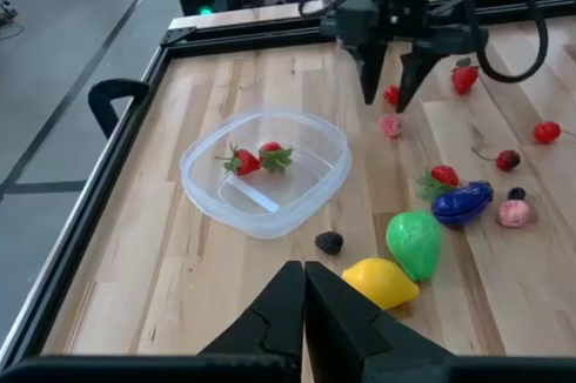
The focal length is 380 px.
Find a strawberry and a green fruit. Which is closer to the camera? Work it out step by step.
Strawberry: pixel (275, 154), depth: about 47.5 cm
Green fruit: pixel (414, 230), depth: about 33.1 cm
Comparison: 33.1 < 47.5
Closer to the camera: green fruit
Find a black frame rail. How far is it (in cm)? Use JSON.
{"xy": [192, 41], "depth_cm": 74.8}
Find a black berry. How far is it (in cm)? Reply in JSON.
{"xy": [330, 241], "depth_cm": 38.1}
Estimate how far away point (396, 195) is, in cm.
42.9
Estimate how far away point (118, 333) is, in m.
0.364
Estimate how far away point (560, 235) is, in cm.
36.7
